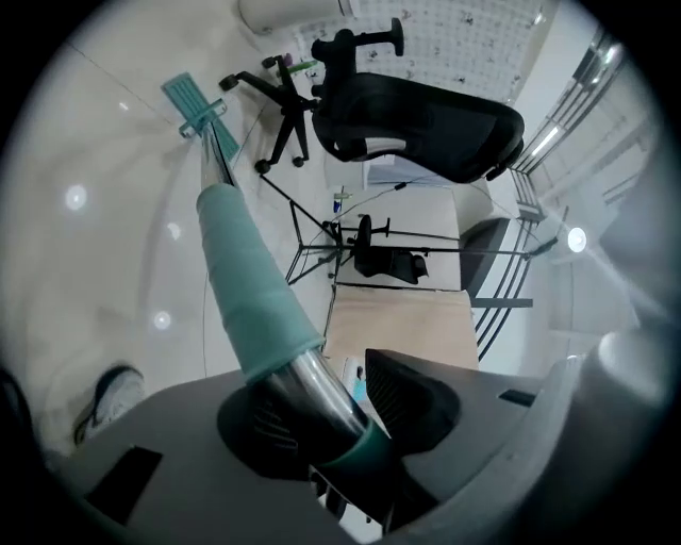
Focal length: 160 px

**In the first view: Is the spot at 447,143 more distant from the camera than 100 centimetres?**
no

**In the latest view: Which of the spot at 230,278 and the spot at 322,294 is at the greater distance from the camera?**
My answer is the spot at 322,294.

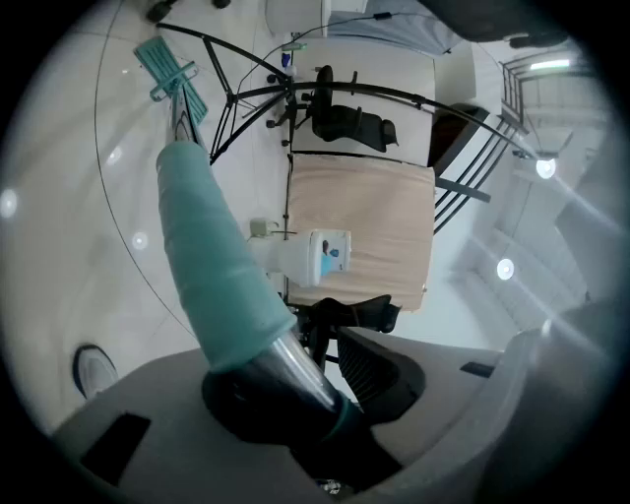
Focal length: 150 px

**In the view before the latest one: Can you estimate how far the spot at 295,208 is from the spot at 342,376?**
Close to 103.3 centimetres.

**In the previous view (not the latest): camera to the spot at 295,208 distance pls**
Close to 97.3 centimetres.

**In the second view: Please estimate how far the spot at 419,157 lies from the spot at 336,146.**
Around 110.2 centimetres.

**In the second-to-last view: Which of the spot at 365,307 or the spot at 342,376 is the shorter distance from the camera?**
The spot at 342,376 is closest.

